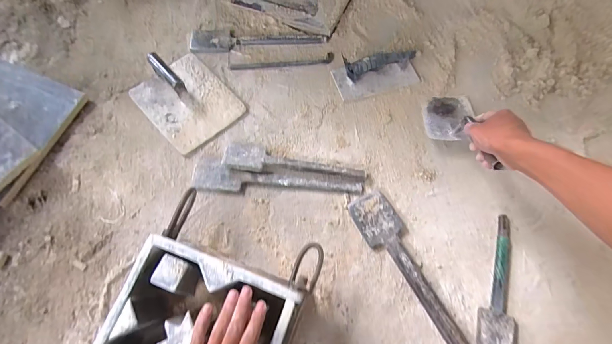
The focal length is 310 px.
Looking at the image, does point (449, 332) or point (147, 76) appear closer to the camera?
point (449, 332)

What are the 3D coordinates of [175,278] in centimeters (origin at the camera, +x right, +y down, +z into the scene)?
(-17.7, 14.5, 42.3)

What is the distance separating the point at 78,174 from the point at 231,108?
1.060 ft

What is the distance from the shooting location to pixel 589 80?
2.341ft

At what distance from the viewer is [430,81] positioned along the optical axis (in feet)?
2.263

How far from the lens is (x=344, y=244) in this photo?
1.873ft

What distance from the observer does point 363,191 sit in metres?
0.604

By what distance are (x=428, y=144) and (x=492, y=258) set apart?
0.796 feet

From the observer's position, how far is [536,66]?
0.703 m

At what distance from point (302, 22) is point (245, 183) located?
1.323ft

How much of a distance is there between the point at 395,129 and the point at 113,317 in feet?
1.900

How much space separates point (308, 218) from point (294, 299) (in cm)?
19.3

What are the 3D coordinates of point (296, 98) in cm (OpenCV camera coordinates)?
(-2.0, -15.9, 67.7)

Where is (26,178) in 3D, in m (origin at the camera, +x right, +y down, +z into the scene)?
(-0.531, 0.012, 0.592)

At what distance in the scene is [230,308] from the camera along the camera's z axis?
16.03 inches

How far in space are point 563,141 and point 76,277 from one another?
0.972 metres

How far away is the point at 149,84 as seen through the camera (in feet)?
2.243

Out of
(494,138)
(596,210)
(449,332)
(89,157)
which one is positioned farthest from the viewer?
(89,157)

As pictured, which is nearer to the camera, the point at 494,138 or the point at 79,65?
the point at 494,138

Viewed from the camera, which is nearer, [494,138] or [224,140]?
[494,138]

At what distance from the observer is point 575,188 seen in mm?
325

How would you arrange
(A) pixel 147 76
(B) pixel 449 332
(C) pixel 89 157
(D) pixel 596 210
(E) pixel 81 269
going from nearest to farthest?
(D) pixel 596 210 < (B) pixel 449 332 < (E) pixel 81 269 < (C) pixel 89 157 < (A) pixel 147 76

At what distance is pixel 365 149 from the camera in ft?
2.104
